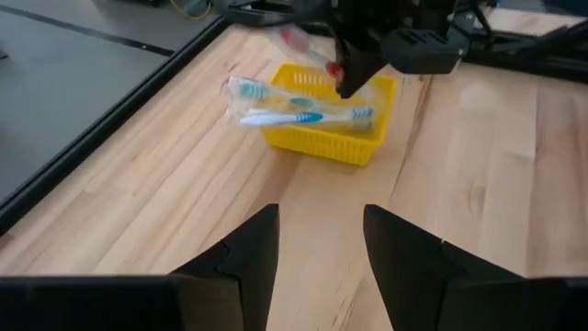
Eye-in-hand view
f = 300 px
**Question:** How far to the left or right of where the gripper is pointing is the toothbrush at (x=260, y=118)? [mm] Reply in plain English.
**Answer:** Best guess: 50 mm to the left.

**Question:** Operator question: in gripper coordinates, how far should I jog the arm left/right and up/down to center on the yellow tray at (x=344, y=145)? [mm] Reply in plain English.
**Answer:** The gripper should go 41 mm to the right and 33 mm down.

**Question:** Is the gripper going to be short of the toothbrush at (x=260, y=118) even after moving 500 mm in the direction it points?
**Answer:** No

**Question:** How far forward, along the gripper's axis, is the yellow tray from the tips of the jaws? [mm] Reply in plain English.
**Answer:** Estimated 219 mm.

